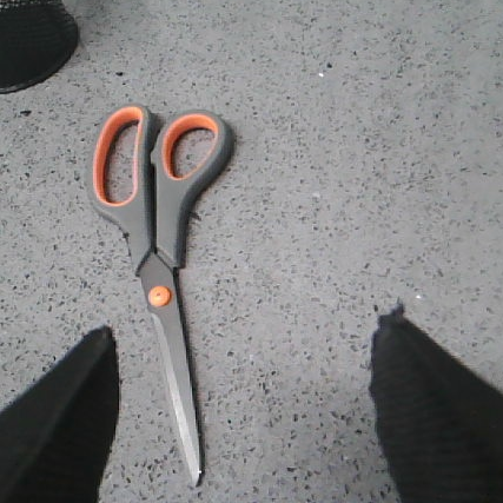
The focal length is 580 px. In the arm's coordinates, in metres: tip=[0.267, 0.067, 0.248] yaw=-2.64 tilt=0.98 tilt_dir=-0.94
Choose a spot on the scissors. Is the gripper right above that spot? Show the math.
Scissors: pixel (156, 238)
Where the gripper would land: (317, 481)
Gap right in the image ≈ -0.068 m
Gap up in the image ≈ 0.111 m
Image right, in the arm's axes = (cos(yaw), sin(yaw)) = (cos(-2.64), sin(-2.64)) = (-0.877, -0.481)
Image up, in the arm's axes = (-sin(yaw), cos(yaw)) = (0.481, -0.877)
Move = gap right * image right + gap up * image up = -0.068 * (-0.877, -0.481) + 0.111 * (0.481, -0.877) = (0.113, -0.065) m
Target = tip + move = (0.267, 0.067) + (0.113, -0.065) = (0.380, 0.002) m
Distance to move = sqrt(0.113^2 + (-0.065)^2) = 0.130 m
Lined up (within 0.02 m)? 0.130 >= 0.02, so no
